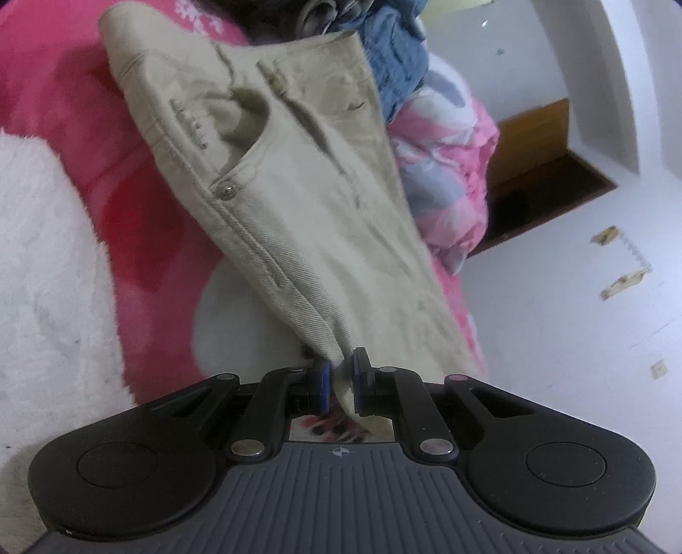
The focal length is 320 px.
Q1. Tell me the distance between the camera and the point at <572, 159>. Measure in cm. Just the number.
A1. 240.6

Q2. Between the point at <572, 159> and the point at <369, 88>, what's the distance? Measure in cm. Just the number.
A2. 317.9

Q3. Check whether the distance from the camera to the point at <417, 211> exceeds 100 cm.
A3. No

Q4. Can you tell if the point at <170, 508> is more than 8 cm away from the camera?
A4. No

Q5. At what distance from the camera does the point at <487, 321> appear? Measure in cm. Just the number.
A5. 195.7

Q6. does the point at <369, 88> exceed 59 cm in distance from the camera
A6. No

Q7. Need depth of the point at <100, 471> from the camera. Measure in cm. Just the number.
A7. 4.2

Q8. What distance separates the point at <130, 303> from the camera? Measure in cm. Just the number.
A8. 11.4

